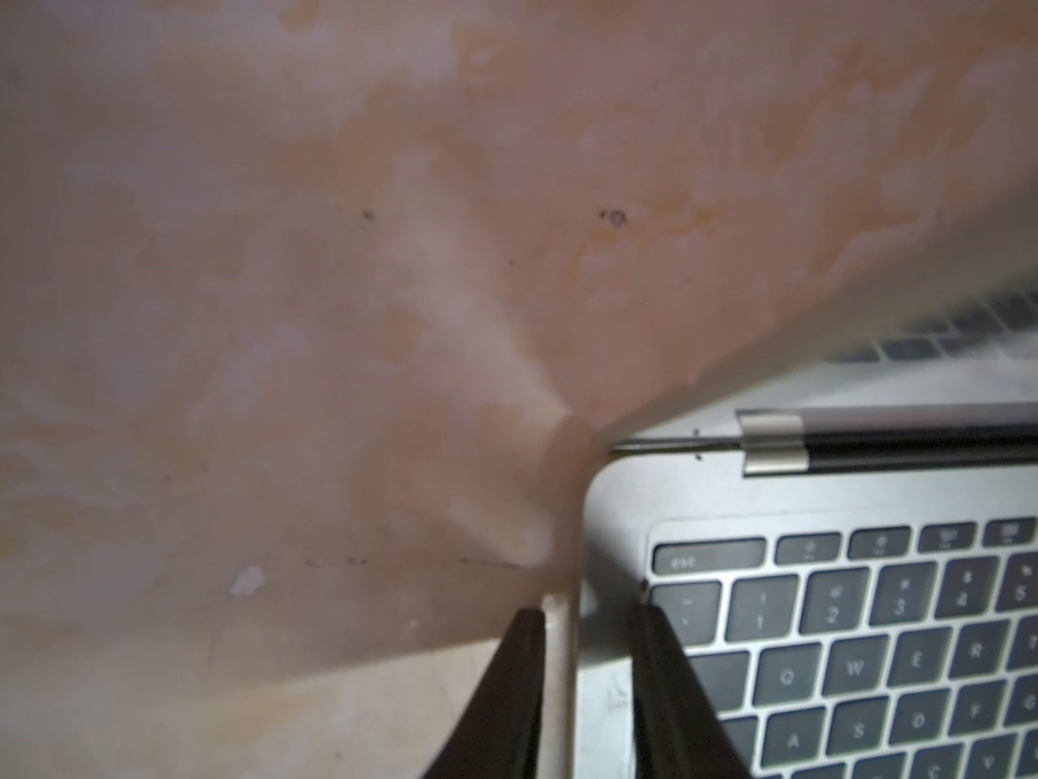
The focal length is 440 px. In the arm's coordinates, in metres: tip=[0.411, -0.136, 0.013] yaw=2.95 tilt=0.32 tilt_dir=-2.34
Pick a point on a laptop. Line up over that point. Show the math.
Laptop: at (898, 512)
Where the gripper would land: (577, 629)
Offset right in the image: about 0.075 m
Offset up in the image: about 0.021 m
Image right, in the arm's axes = (cos(yaw), sin(yaw)) = (cos(2.95), sin(2.95)) = (-0.982, 0.190)
Image up, in the arm's axes = (-sin(yaw), cos(yaw)) = (-0.190, -0.982)
Move = offset right * image right + offset up * image up = 0.075 * (-0.982, 0.190) + 0.021 * (-0.190, -0.982) = (-0.078, -0.006) m
Goal = tip + move = (0.411, -0.136) + (-0.078, -0.006) = (0.333, -0.142) m
Distance to move = sqrt((-0.078)^2 + (-0.006)^2) = 0.078 m
Lined up to begin with (within 0.02 m)? 0.078 >= 0.02, so no
